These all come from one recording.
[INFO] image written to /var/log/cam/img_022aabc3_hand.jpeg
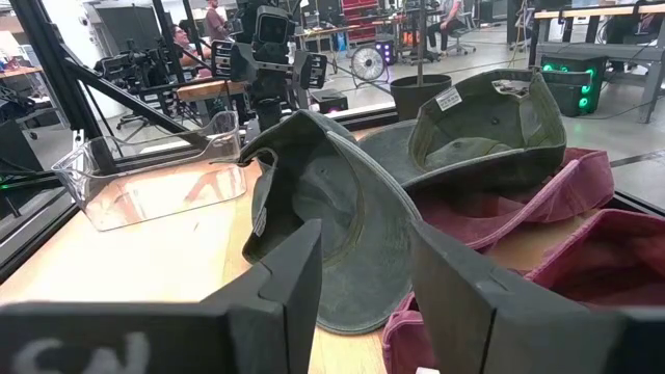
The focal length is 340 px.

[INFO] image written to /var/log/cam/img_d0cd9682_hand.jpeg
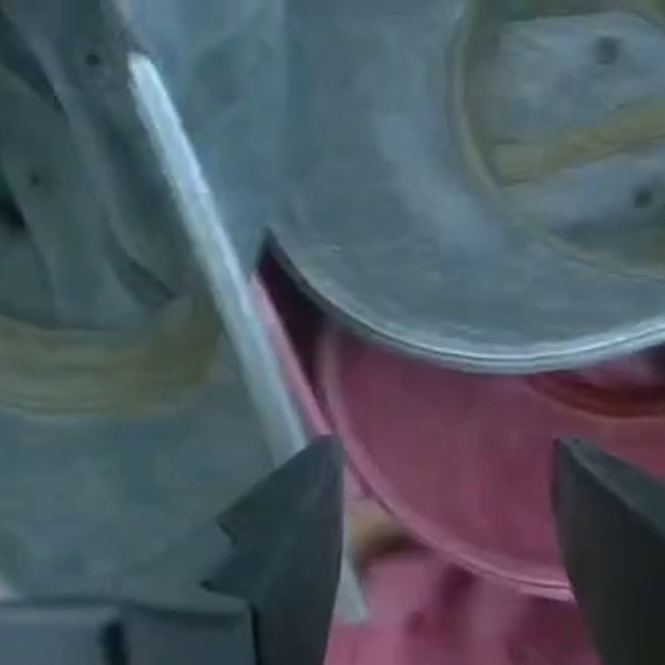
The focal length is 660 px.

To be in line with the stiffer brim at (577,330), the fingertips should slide 2.2 in to the right.
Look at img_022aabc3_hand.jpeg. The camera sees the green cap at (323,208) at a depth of 15.6 in.
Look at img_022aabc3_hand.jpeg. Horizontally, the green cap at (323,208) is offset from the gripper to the left.
